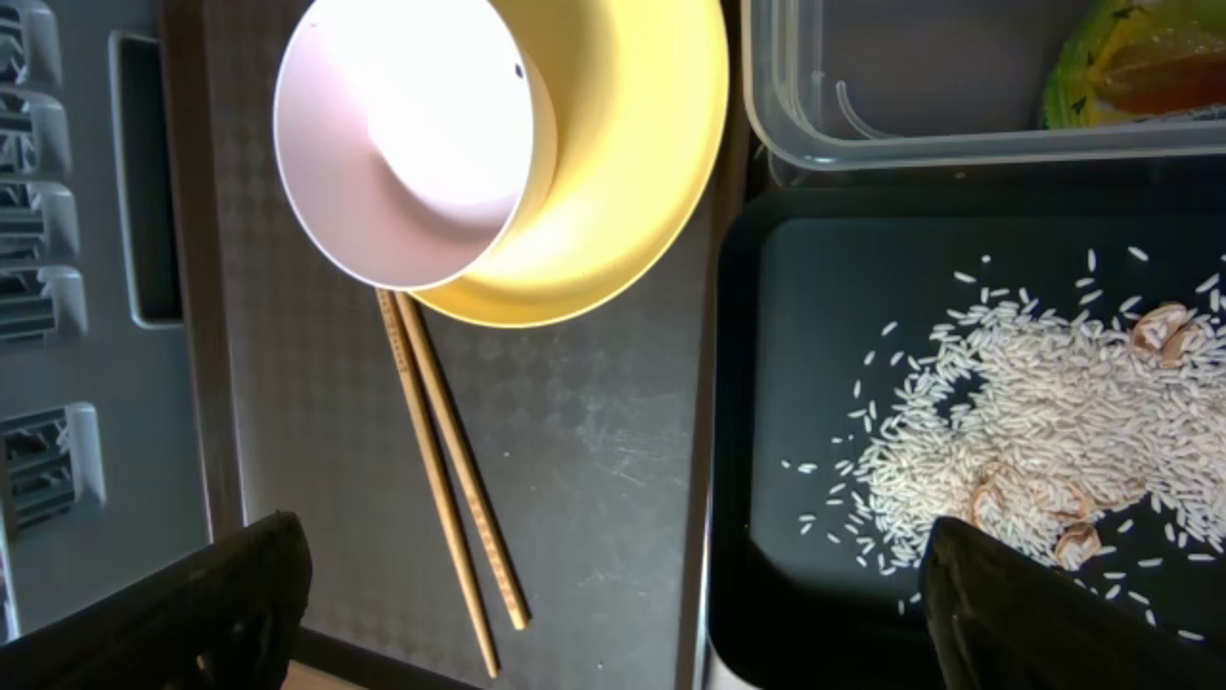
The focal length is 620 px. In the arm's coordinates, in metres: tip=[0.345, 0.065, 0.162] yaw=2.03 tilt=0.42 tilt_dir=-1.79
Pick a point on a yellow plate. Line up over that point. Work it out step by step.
Yellow plate: at (627, 54)
Spot straight below the gripper: (746, 364)
Error right in the picture ≈ -0.051 m
Error up in the picture ≈ 0.121 m
Picture right, in the arm's axes = (cos(yaw), sin(yaw)) = (cos(2.03), sin(2.03)) = (-0.443, 0.896)
Picture up, in the arm's axes = (-sin(yaw), cos(yaw)) = (-0.896, -0.443)
Move = error right × picture right + error up × picture up = -0.051 × (-0.443, 0.896) + 0.121 × (-0.896, -0.443) = (-0.086, -0.099) m
New position = tip + move = (0.345, 0.065) + (-0.086, -0.099) = (0.259, -0.034) m
Distance to move = √((-0.086)² + (-0.099)²) = 0.131 m
Lined up before the move (within 0.02 m)? 0.131 ≥ 0.02, so no
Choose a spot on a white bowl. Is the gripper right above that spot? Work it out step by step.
White bowl: at (414, 127)
Spot straight below the gripper: (746, 364)
Error right in the picture ≈ -0.153 m
Error up in the picture ≈ 0.099 m
Picture right, in the arm's axes = (cos(yaw), sin(yaw)) = (cos(2.03), sin(2.03)) = (-0.443, 0.896)
Picture up, in the arm's axes = (-sin(yaw), cos(yaw)) = (-0.896, -0.443)
Move = error right × picture right + error up × picture up = -0.153 × (-0.443, 0.896) + 0.099 × (-0.896, -0.443) = (-0.021, -0.181) m
New position = tip + move = (0.345, 0.065) + (-0.021, -0.181) = (0.324, -0.116) m
Distance to move = √((-0.021)² + (-0.181)²) = 0.182 m
Lined up (within 0.02 m)? 0.182 ≥ 0.02, so no
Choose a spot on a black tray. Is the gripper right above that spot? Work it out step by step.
Black tray: at (840, 259)
Spot straight below the gripper: (746, 364)
Error right in the picture ≈ 0.033 m
Error up in the picture ≈ 0.042 m
Picture right, in the arm's axes = (cos(yaw), sin(yaw)) = (cos(2.03), sin(2.03)) = (-0.443, 0.896)
Picture up, in the arm's axes = (-sin(yaw), cos(yaw)) = (-0.896, -0.443)
Move = error right × picture right + error up × picture up = 0.033 × (-0.443, 0.896) + 0.042 × (-0.896, -0.443) = (-0.052, 0.011) m
New position = tip + move = (0.345, 0.065) + (-0.052, 0.011) = (0.293, 0.076) m
Distance to move = √((-0.052)² + 0.011²) = 0.053 m
Lined up (within 0.02 m)? 0.053 ≥ 0.02, so no
